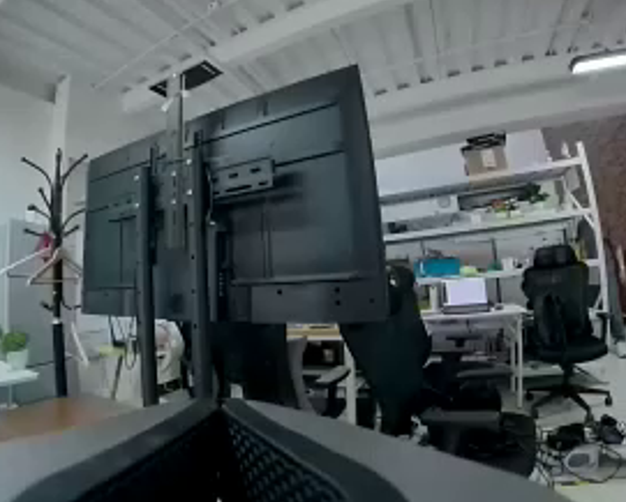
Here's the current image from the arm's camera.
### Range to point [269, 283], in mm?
871

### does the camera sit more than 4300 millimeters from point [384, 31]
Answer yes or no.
no

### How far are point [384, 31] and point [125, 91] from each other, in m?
2.274

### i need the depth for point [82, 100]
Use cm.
230.9

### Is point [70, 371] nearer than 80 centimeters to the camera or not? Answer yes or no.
no

